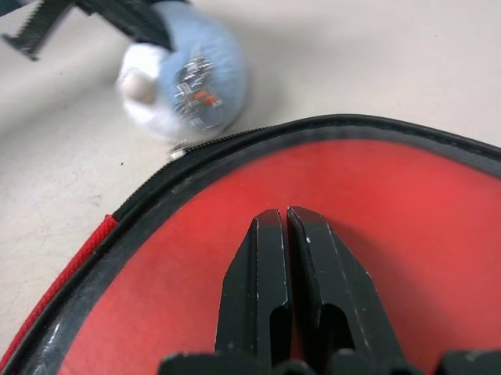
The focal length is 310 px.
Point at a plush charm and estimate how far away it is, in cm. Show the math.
Pixel: (183, 94)
Endpoints: (156, 135), (214, 19)
Apparent span = sqrt((214 - 156)^2 + (135 - 19)^2) = 130 px
Physical span ≈ 6.6 cm
Distance from the camera = focal length * physical span / apparent span = 310 * 6.6 / 130 = 15.7 cm
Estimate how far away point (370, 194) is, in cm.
11.1
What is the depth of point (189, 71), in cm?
14.4
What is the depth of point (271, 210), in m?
0.099
